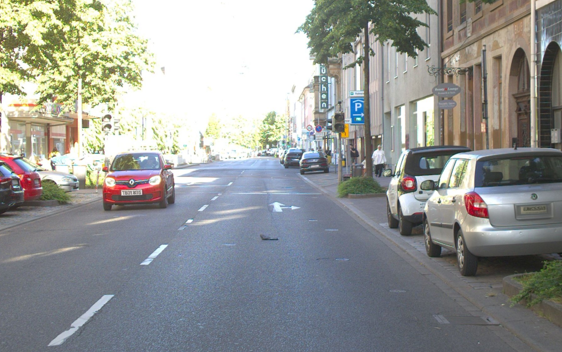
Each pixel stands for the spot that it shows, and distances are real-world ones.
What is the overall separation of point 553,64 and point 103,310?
16705 millimetres

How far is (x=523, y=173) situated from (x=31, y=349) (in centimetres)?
665

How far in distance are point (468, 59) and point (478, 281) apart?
23.4 meters

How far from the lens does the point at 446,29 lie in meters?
38.5

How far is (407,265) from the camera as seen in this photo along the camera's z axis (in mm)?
14557

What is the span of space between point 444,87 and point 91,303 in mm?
29893

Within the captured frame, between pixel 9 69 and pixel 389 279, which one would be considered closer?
pixel 389 279

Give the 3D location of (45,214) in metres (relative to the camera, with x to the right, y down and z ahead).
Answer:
(-5.55, 0.91, 25.18)

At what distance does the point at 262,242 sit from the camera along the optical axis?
57.8ft

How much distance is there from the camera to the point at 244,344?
27.5ft

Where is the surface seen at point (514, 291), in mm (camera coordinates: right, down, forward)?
(2434, 1201, 11149)

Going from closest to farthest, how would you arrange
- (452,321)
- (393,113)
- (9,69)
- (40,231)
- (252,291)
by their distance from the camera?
(452,321)
(252,291)
(40,231)
(9,69)
(393,113)

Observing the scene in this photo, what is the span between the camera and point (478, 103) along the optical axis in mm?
33361

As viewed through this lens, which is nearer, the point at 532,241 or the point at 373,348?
the point at 373,348

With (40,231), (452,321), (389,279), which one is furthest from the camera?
(40,231)

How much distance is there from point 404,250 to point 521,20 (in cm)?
1257

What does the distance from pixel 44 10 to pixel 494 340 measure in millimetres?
21643

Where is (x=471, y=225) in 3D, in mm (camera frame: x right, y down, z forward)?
(2239, 573, 12544)

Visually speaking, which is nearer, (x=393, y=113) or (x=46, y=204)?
(x=46, y=204)

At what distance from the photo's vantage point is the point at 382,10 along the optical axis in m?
33.3

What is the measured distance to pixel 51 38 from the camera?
91.1 feet

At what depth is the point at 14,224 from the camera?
74.1 ft

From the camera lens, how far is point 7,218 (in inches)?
936
